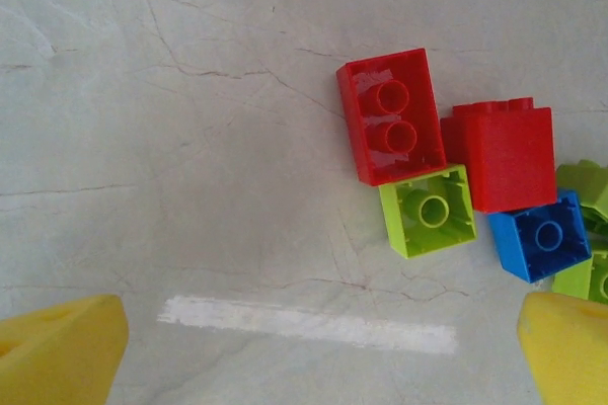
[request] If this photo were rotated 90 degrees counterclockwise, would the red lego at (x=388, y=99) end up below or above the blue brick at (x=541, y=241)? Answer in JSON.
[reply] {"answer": "below"}
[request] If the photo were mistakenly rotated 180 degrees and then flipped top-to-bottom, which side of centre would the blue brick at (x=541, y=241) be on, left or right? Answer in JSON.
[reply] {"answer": "left"}
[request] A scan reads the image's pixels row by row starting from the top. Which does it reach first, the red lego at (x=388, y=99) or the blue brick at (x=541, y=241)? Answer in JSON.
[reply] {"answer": "the red lego"}
